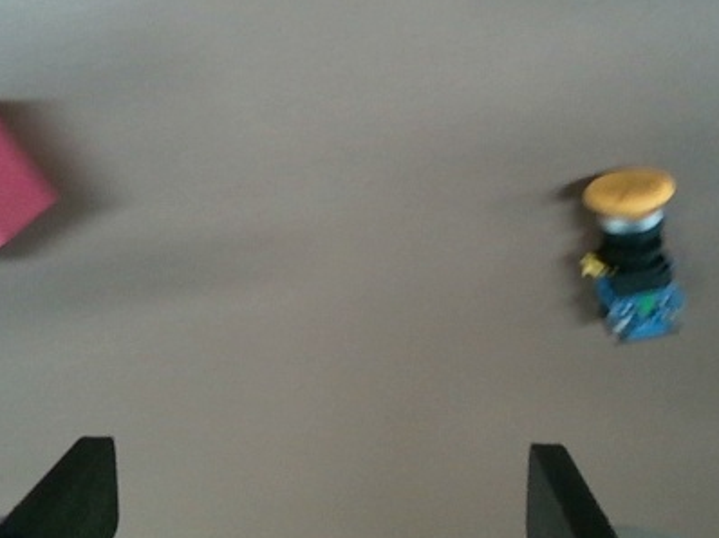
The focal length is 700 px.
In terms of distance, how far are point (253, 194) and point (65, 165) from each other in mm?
91

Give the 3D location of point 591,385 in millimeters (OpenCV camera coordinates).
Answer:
(129, 64, 392)

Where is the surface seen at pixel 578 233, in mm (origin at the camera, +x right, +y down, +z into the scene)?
(111, -18, 353)

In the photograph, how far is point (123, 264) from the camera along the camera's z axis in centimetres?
35.8

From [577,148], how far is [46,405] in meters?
0.315

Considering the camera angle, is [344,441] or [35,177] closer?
[35,177]

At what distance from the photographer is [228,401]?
0.394 m

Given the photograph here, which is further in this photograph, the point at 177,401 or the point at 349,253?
the point at 177,401

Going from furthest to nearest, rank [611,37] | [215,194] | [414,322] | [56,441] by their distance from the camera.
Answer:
1. [56,441]
2. [414,322]
3. [215,194]
4. [611,37]

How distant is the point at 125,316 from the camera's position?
37.1 cm

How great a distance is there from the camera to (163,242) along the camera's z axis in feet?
1.158

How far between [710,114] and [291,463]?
29.0cm

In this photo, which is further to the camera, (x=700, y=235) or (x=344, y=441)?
(x=344, y=441)

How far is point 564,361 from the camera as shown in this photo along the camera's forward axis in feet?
1.265

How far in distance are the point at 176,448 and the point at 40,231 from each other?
14.4 cm

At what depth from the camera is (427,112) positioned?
326 mm

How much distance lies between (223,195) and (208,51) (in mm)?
70

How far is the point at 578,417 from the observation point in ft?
1.314

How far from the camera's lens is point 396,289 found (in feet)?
1.199

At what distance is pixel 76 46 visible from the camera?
312 mm

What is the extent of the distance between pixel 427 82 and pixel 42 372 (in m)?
0.257

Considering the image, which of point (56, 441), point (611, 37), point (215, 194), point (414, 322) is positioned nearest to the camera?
point (611, 37)

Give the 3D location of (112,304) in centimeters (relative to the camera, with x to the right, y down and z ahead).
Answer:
(-12.8, 1.8, 36.7)
